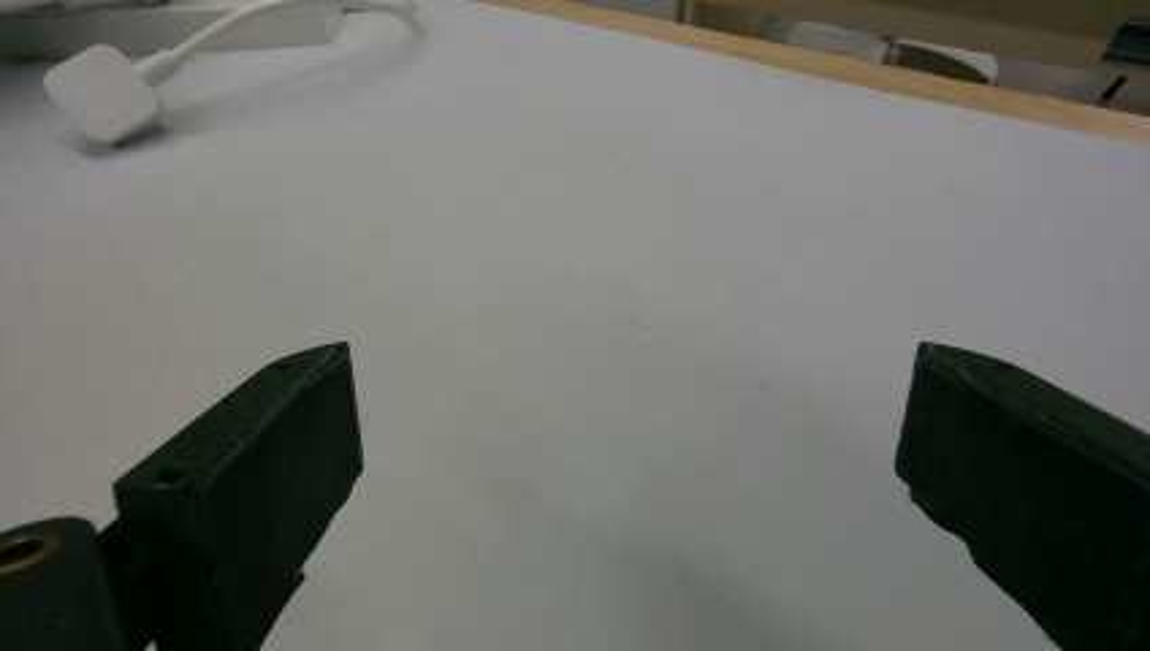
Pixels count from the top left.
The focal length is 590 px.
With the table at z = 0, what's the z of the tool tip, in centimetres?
5.4 cm.

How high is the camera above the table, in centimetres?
13.8 cm.

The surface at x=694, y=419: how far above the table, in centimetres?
0.0 cm.

